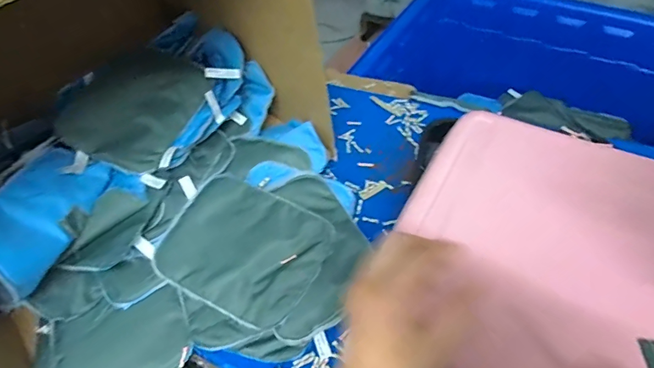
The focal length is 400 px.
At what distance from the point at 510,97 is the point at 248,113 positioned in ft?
3.784

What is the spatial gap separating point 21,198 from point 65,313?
164 mm

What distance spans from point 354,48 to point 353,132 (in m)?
1.553

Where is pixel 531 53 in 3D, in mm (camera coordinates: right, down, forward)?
(738, -470, 1440)

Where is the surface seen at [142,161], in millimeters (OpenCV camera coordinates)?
(-285, -35, 616)

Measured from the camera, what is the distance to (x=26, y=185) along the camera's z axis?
524 millimetres

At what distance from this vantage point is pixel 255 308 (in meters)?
0.520

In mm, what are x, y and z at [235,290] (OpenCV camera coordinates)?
(-122, 143, 534)

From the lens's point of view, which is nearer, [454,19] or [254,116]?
[254,116]

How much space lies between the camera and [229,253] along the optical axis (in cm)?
55.5

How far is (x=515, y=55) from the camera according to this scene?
4.889ft

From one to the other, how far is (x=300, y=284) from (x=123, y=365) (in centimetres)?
25.6

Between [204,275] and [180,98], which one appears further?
[180,98]

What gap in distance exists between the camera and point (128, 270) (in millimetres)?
563

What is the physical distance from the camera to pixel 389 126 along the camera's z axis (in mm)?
748

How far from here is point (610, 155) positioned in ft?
1.541

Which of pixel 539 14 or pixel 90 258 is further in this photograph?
pixel 539 14

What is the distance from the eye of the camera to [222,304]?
0.528m

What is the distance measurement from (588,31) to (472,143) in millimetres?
1101

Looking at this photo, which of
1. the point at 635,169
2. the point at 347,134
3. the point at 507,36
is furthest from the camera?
the point at 507,36

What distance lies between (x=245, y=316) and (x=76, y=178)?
0.317m

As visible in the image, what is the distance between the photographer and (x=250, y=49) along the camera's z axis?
67.9 cm

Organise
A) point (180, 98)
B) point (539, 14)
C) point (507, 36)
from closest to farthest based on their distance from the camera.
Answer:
1. point (180, 98)
2. point (539, 14)
3. point (507, 36)
